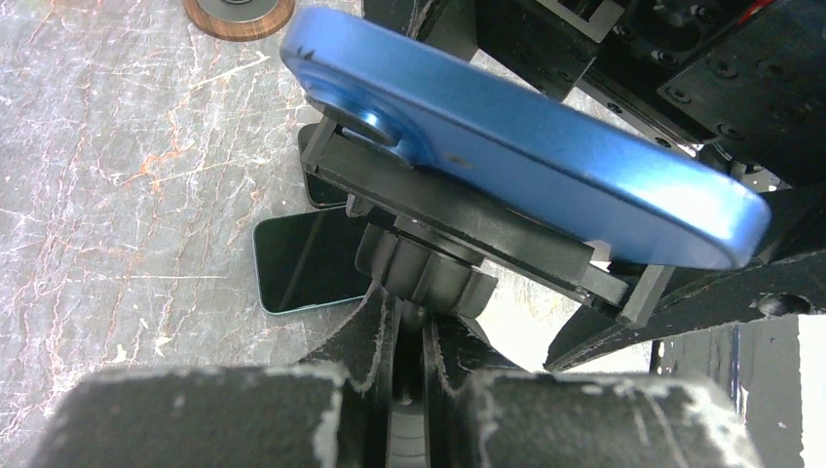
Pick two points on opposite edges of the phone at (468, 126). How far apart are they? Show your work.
True span ≈ 6.9 cm
Edge pixels: (282, 45), (753, 251)
Apparent span = √((753 − 282)² + (251 − 45)²) = 514 px
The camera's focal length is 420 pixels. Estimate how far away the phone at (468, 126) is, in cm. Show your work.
Distance = focal length × true span / apparent span = 420 × 6.9 / 514 = 5.6 cm
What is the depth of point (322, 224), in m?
0.307
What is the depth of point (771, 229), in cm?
9.2
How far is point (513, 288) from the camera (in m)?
0.319
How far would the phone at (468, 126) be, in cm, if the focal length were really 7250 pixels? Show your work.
Distance = focal length × true span / apparent span = 7250 × 6.9 / 514 = 97.3 cm
